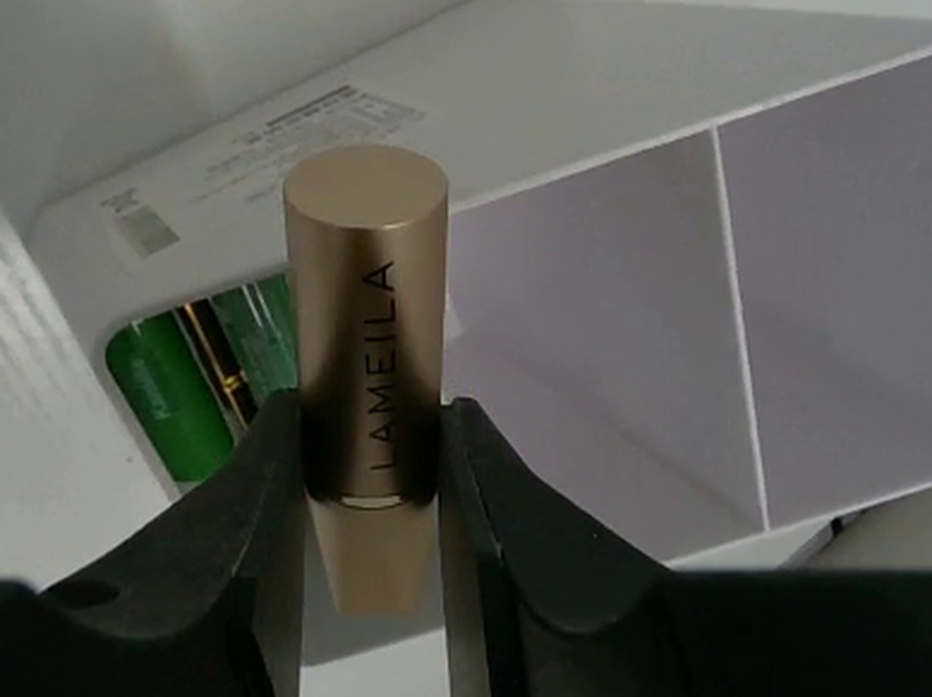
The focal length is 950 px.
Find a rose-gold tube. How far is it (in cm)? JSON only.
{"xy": [365, 209], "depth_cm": 11.2}
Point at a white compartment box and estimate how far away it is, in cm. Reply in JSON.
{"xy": [849, 149], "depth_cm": 18.3}
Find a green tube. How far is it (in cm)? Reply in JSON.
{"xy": [152, 365], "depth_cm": 16.7}
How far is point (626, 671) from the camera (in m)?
0.04
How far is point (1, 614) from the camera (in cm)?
3.9
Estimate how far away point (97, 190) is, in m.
0.21
